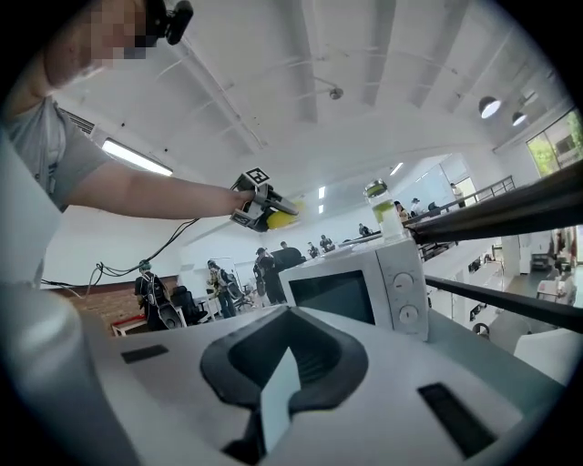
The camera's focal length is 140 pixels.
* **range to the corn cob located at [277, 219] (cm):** 39.1
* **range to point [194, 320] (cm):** 216.3
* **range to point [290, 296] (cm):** 47.4
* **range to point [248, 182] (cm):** 35.0
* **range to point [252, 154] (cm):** 258.8
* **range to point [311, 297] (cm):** 40.4
